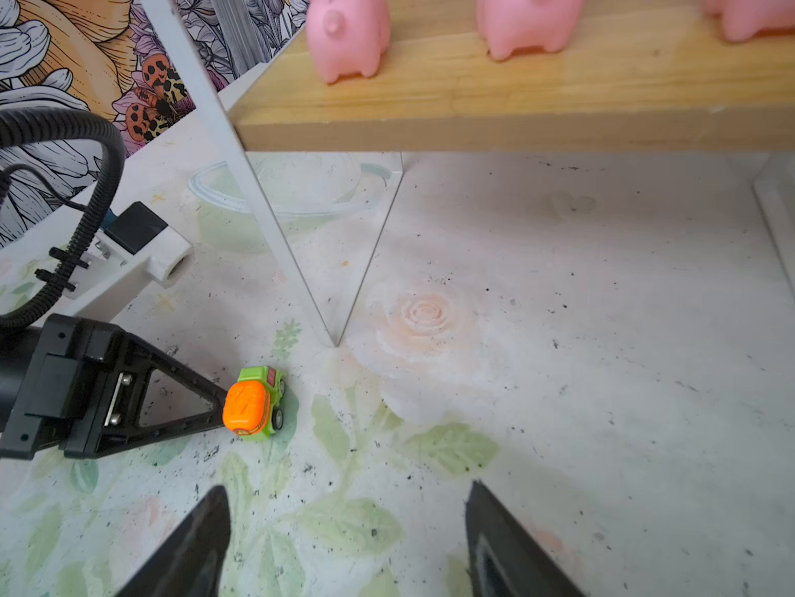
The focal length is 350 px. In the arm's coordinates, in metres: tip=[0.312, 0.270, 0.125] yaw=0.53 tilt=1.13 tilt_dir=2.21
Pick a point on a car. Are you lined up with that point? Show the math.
Car: pixel (254, 405)
Spot straight below the gripper: (394, 545)
Offset right in the image ~ -0.073 m
Offset up in the image ~ 0.064 m
Image right, in the arm's axes = (cos(yaw), sin(yaw)) = (cos(0.53), sin(0.53)) = (0.863, 0.506)
Image up, in the arm's axes = (-sin(yaw), cos(yaw)) = (-0.506, 0.863)
Move = offset right * image right + offset up * image up = -0.073 * (0.863, 0.506) + 0.064 * (-0.506, 0.863) = (-0.095, 0.018) m
New position = tip + move = (0.312, 0.270) + (-0.095, 0.018) = (0.217, 0.288) m
Distance to move = sqrt((-0.095)**2 + 0.018**2) = 0.097 m
Lined up (within 0.02 m)? 0.097 >= 0.02, so no
